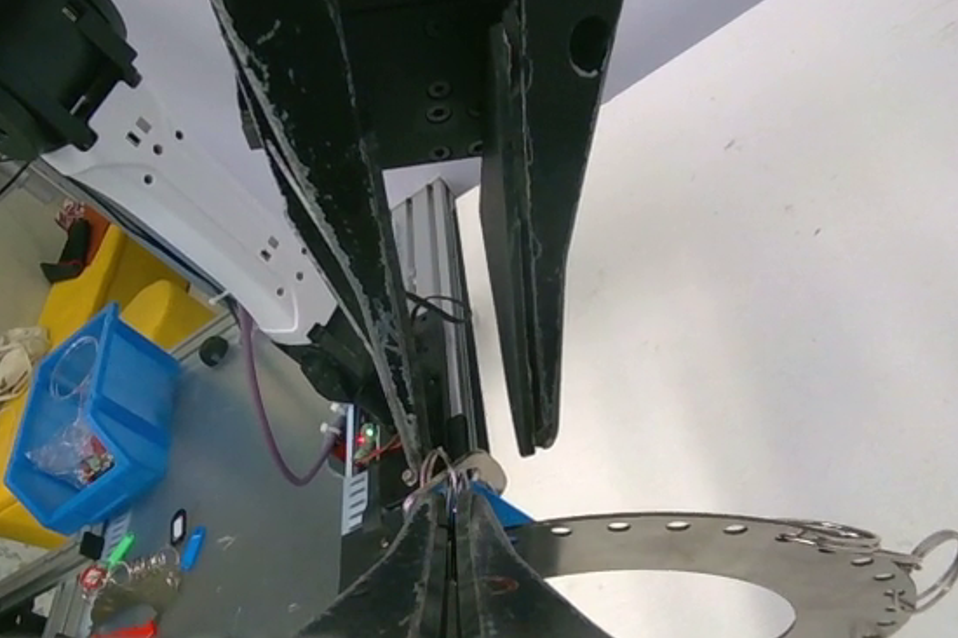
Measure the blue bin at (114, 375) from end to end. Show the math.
Real span ≈ 24.2 cm
Endpoints: (20, 501), (167, 354)
Apparent span = sqrt((167 - 20)^2 + (501 - 354)^2) = 208 px
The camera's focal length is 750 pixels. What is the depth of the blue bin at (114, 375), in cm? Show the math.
Distance from the camera = focal length * real span / apparent span = 750 * 24.2 / 208 = 87.3 cm
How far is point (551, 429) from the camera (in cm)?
16.3
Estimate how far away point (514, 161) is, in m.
0.140
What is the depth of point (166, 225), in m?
0.482
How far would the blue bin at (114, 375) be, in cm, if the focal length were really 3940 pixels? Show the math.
Distance from the camera = focal length * real span / apparent span = 3940 * 24.2 / 208 = 458.4 cm
